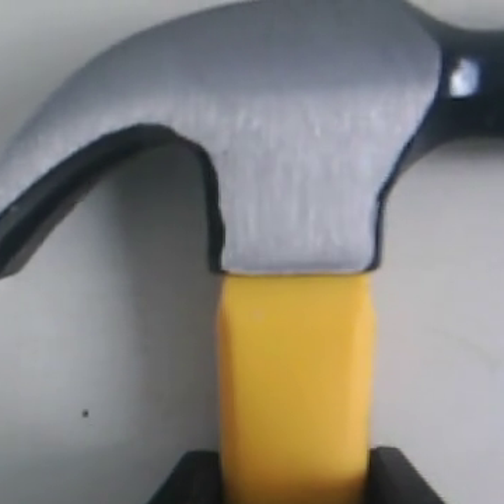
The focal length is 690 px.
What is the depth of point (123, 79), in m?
0.090
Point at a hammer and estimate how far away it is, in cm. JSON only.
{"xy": [304, 104], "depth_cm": 8.8}
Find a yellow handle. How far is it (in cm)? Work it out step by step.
Pixel: (294, 335)
Endpoints: (224, 473), (364, 473)
Apparent size = 364 − 224 = 140 px
Real size ≈ 2.0 cm
Distance from the camera = focal length × real size ÷ apparent size = 690 × 2.0 ÷ 140 = 9.9 cm
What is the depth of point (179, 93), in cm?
8.9
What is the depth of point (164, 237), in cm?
12.6
